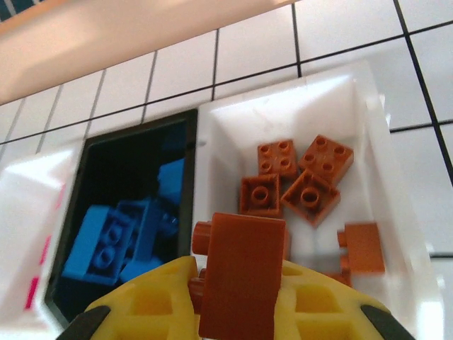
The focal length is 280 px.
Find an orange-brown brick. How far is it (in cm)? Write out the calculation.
Position in the image: (241, 276)
Edges: (205, 274), (280, 282)
Size in pixels = √((280 - 205)² + (282 - 274)²) = 75 px
Physical size ≈ 1.6 cm
Distance = focal length · physical size / size in pixels = 280 · 1.6 / 75 = 6.0 cm
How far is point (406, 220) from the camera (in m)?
0.134
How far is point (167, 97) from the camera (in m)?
0.358
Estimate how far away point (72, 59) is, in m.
0.444
